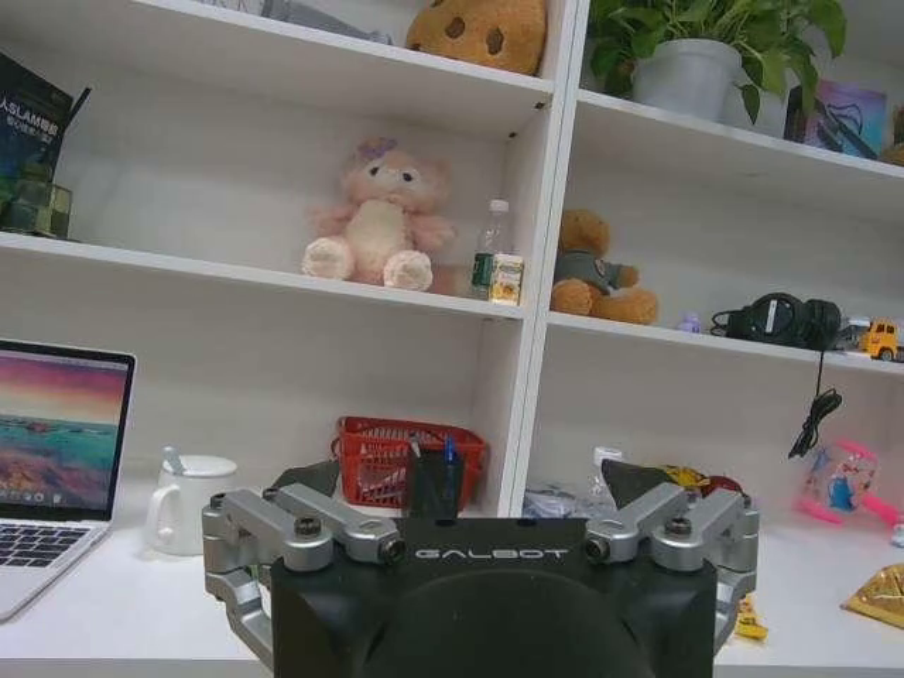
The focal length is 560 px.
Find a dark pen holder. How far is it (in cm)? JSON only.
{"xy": [434, 480], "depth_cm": 79.9}
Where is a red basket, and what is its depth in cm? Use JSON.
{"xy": [372, 448], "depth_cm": 85.8}
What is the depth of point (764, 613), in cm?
67.5
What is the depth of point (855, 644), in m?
0.627
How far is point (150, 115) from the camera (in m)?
0.948
